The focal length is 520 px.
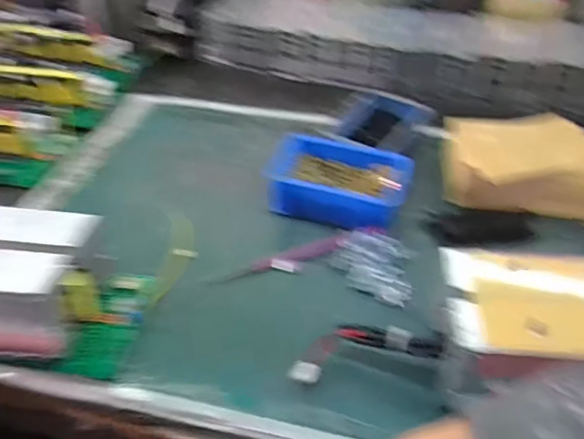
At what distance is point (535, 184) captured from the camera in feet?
1.90

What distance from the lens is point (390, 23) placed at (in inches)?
33.44

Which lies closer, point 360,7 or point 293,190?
point 293,190

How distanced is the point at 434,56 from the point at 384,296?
17.15 inches

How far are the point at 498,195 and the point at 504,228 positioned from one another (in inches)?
1.59

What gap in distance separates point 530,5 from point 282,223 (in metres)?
0.57

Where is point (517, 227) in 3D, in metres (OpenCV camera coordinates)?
(0.265, 0.009, 0.607)

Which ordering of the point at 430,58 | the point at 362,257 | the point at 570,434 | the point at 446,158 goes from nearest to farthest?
the point at 570,434 < the point at 362,257 < the point at 446,158 < the point at 430,58

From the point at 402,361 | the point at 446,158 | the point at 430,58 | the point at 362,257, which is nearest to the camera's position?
the point at 402,361

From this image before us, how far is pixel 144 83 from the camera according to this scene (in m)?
1.03

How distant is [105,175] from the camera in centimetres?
69.2

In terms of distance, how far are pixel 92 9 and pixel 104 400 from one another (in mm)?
784

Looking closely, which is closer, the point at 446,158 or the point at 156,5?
the point at 446,158

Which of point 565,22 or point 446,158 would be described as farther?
point 565,22

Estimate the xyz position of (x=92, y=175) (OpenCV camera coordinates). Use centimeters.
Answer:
(-26.7, -5.8, 69.1)

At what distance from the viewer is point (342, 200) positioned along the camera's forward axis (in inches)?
22.51

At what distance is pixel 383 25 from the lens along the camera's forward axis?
0.85 m

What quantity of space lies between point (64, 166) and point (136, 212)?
0.498 ft

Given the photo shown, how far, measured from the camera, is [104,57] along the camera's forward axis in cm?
88.4

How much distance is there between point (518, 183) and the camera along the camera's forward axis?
579 millimetres

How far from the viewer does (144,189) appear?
661mm

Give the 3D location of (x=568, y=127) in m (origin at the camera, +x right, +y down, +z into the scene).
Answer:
(0.343, -0.114, 0.640)

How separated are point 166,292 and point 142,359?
0.241 feet
